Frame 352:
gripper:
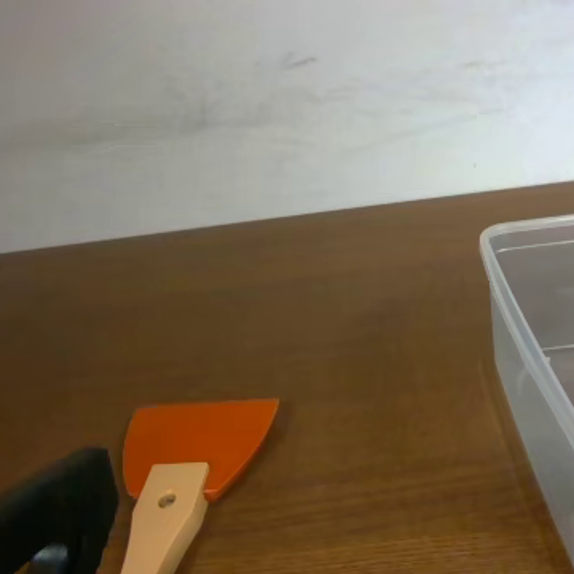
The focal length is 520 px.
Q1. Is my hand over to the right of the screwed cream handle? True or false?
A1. True.

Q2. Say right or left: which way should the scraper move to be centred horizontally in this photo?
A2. right

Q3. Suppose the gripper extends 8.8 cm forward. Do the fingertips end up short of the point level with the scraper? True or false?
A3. True.

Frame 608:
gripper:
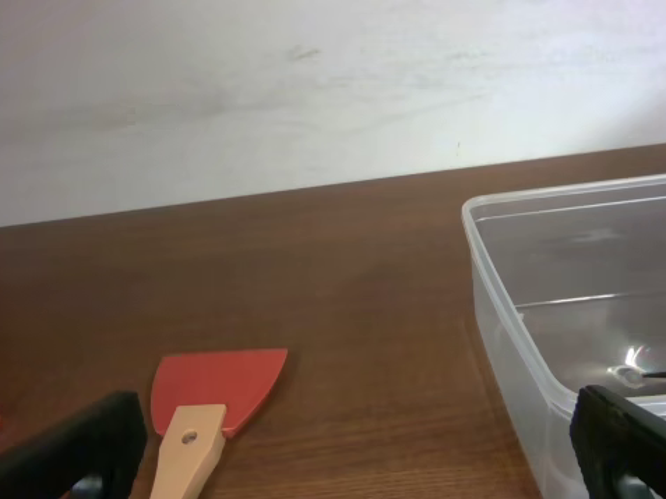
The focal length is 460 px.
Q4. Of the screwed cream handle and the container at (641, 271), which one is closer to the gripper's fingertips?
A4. screwed cream handle

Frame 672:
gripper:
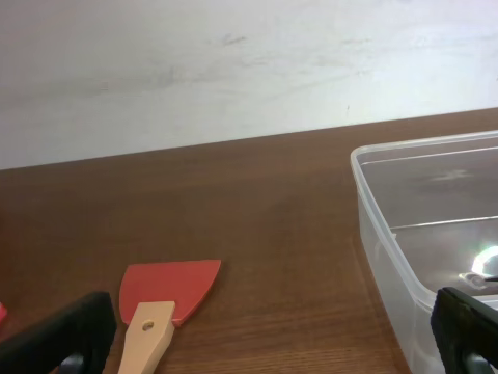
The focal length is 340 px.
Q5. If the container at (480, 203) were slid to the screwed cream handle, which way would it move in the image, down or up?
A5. down

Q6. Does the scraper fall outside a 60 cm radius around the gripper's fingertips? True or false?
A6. False.

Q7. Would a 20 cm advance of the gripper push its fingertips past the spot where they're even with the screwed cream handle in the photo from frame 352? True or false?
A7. True.

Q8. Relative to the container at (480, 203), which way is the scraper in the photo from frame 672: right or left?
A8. left

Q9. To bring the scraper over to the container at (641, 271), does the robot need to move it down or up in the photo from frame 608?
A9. up

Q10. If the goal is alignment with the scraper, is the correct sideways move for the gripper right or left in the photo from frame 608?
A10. left

